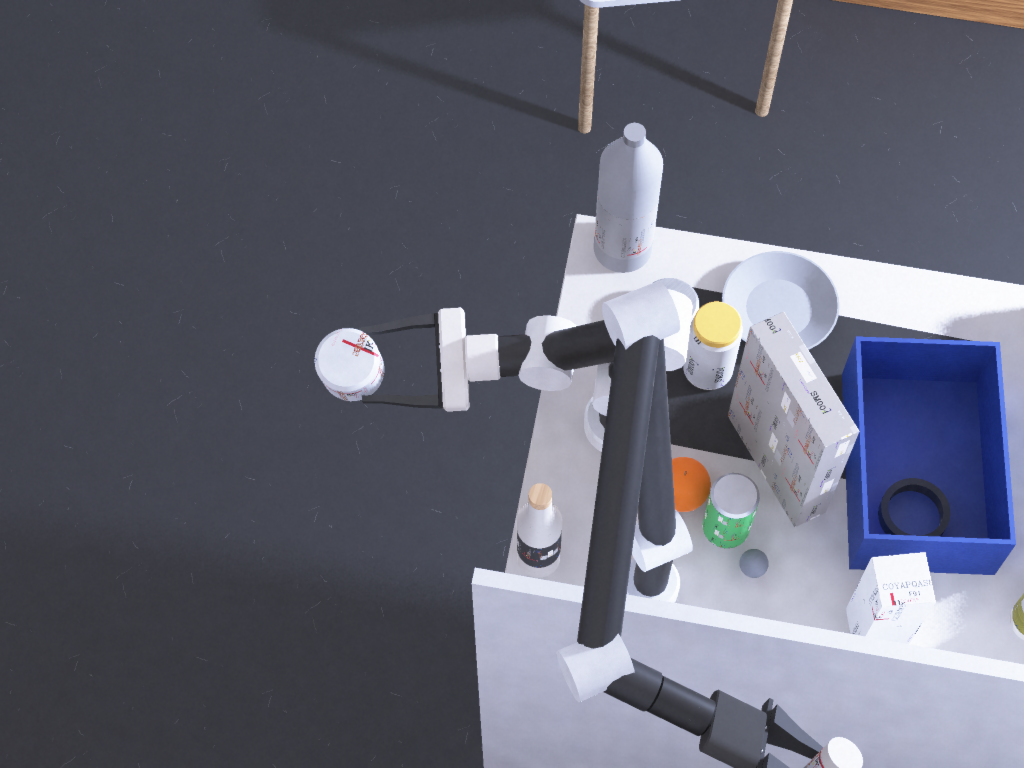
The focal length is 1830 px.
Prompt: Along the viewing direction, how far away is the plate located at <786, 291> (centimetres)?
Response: 271

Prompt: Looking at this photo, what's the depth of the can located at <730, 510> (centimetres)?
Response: 243

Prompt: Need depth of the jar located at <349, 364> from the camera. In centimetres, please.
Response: 252

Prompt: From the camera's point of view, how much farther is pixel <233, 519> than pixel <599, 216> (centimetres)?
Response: 85

